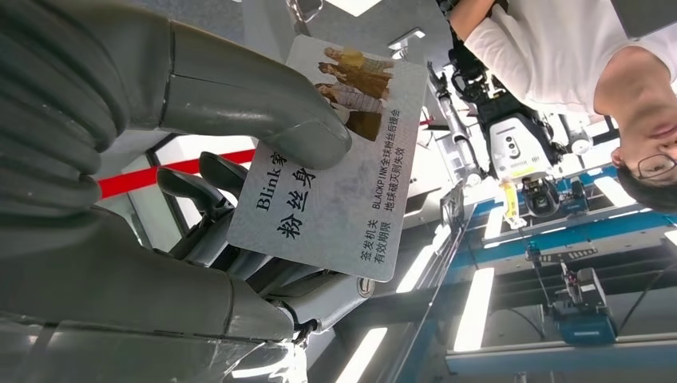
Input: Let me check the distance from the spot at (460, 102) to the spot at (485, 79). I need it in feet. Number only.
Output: 0.7
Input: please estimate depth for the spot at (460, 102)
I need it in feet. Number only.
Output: 7.2
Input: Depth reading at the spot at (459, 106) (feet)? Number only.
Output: 7.3
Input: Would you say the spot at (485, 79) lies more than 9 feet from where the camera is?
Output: no
